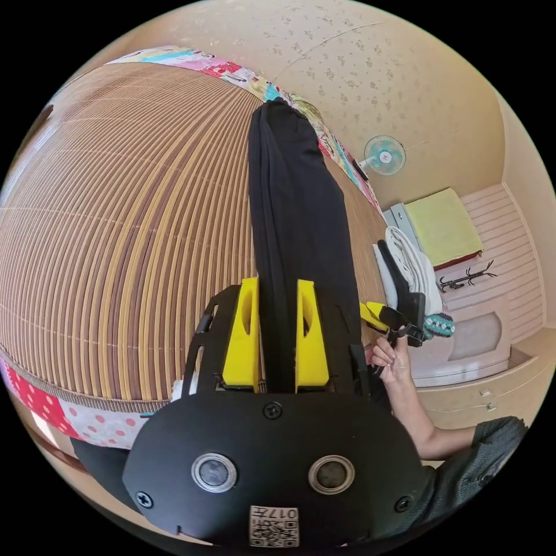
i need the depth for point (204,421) 4.0 cm.
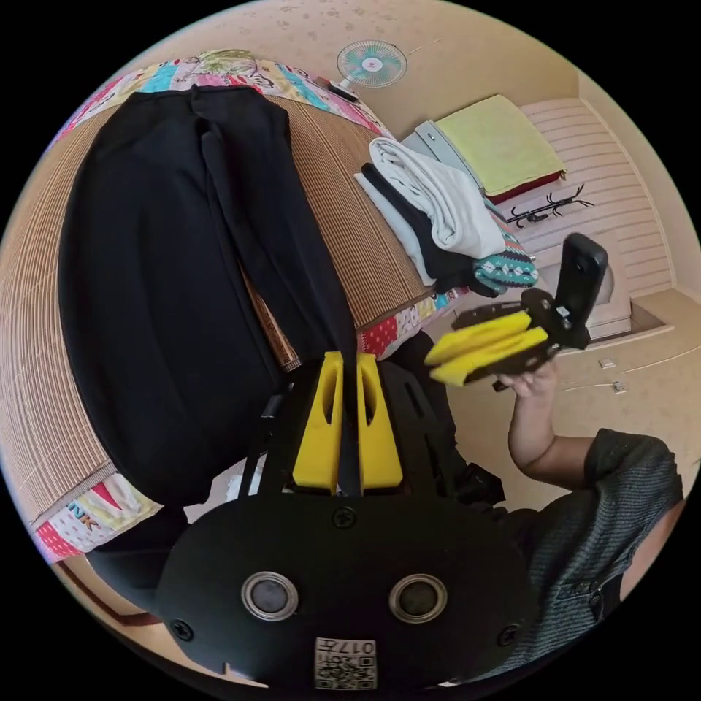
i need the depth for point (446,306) 58.3 cm.
